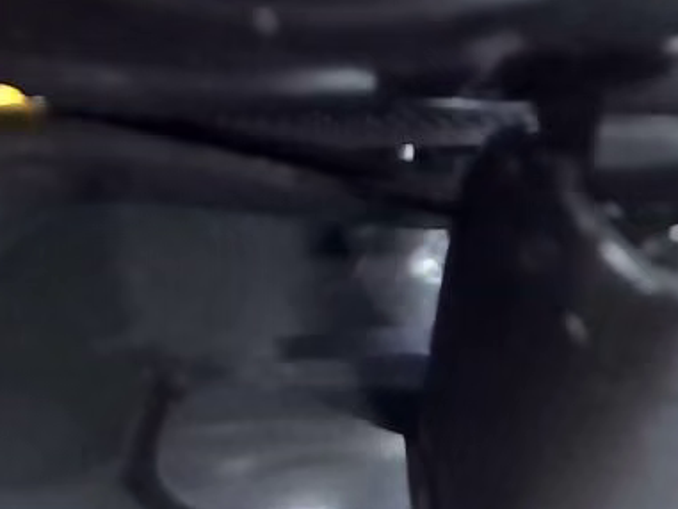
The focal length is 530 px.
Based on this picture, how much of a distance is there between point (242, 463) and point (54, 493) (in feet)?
0.081

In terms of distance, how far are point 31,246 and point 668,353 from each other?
6.5 cm

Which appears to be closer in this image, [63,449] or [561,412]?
[561,412]

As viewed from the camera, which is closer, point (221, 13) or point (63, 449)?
point (221, 13)

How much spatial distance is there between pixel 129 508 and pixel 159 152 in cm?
5.0

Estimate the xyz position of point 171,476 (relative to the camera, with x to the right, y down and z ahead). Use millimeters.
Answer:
(-24, 32, 76)

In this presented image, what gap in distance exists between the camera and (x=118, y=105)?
0.171 ft

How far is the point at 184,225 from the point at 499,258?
39 mm

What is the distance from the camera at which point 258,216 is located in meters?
0.068

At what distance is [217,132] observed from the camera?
0.060m

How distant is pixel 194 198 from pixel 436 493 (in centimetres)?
4.6

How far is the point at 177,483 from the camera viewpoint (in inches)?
3.01

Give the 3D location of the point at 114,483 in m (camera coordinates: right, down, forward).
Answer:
(-0.031, 0.032, 0.073)

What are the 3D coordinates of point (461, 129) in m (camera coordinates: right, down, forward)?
(0.013, -0.013, 0.054)

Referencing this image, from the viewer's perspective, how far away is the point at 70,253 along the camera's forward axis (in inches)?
2.52

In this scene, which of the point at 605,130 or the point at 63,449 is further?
the point at 63,449

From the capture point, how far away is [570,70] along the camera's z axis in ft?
0.150

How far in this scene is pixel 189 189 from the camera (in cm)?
6.5

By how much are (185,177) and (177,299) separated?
1.7 cm

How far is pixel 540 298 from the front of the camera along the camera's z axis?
0.047 m

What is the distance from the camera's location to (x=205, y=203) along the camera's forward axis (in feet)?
0.218
